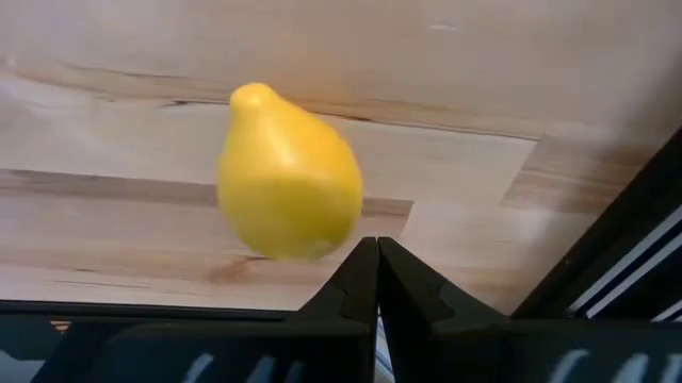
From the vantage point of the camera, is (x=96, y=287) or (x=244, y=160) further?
(x=96, y=287)

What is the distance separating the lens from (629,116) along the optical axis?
0.12 metres

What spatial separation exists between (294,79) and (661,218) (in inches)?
6.46

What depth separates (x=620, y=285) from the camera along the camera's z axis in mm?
175

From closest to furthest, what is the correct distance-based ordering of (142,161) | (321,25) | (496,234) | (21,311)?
(321,25), (142,161), (496,234), (21,311)

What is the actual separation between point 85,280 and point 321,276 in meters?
0.12

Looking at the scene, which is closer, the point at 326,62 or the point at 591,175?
the point at 326,62

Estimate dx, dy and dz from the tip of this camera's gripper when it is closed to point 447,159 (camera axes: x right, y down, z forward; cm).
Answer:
(3.1, -3.2, 2.7)

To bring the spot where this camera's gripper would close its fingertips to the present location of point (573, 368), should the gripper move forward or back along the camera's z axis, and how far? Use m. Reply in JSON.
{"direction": "back", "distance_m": 0.075}

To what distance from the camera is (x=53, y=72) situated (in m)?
0.11

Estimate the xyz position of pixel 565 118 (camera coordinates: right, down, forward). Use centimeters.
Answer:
(8.2, -2.8, 12.5)

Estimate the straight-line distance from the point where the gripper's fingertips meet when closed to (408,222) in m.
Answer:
0.06

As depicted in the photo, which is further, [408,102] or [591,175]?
[591,175]

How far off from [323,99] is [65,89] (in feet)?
0.27

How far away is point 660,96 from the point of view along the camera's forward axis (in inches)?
4.75

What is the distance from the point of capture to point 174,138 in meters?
0.12

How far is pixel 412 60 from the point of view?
0.11 meters

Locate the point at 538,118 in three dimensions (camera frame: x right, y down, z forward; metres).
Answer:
(0.072, -0.028, 0.125)

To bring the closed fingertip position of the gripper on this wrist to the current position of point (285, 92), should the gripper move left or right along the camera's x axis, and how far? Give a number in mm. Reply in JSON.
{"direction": "left", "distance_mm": 30}

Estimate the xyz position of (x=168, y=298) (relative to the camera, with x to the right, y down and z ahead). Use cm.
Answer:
(-10.0, 6.0, 19.6)

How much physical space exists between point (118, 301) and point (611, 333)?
231mm

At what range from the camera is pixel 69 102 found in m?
0.11

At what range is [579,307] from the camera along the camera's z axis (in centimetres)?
19.0

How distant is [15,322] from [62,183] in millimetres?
128

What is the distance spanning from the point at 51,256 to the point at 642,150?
269 millimetres

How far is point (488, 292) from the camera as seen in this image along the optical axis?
20.5 centimetres

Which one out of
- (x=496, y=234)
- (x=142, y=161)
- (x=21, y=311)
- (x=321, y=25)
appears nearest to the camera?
(x=321, y=25)
